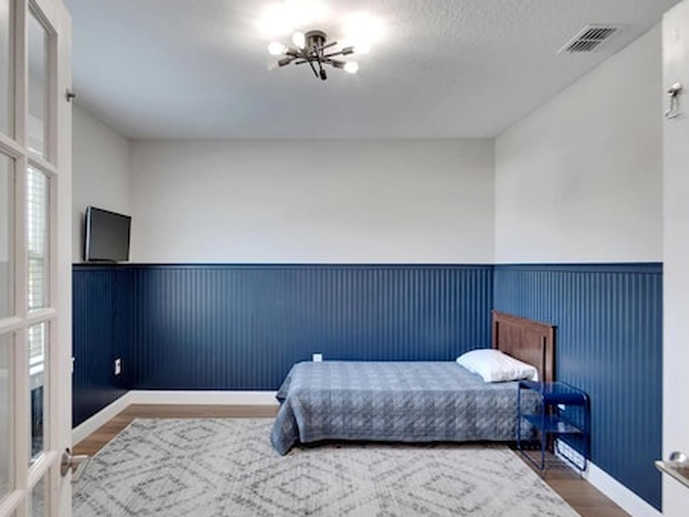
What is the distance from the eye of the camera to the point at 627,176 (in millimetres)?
2520

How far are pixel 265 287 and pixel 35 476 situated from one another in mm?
3341

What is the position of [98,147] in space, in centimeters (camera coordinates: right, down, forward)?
(-218, -98, 347)

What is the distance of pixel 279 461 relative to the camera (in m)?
2.89

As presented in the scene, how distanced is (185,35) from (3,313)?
199cm

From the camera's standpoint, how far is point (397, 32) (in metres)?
2.27

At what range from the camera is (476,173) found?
4332 mm

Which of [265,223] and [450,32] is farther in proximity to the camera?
[265,223]

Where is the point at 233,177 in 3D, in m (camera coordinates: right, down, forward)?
(-1.16, -0.84, 4.18)

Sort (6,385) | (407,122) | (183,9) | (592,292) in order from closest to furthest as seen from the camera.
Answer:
(6,385), (183,9), (592,292), (407,122)

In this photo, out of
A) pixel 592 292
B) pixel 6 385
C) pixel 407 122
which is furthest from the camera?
pixel 407 122

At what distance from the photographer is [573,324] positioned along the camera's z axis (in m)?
2.97

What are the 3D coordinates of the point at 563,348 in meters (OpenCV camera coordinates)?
(1.59, 0.66, 3.10)

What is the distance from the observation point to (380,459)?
299 cm

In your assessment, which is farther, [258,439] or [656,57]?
[258,439]

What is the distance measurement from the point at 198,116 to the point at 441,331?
10.2ft

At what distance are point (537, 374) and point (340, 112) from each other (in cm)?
266

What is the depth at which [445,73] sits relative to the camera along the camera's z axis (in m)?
2.79

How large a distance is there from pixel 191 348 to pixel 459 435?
264cm

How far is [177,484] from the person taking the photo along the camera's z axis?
2529 millimetres

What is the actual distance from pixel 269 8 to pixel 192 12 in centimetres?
39

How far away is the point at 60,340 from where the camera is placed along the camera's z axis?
3.30ft

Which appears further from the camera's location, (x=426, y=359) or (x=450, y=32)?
(x=426, y=359)
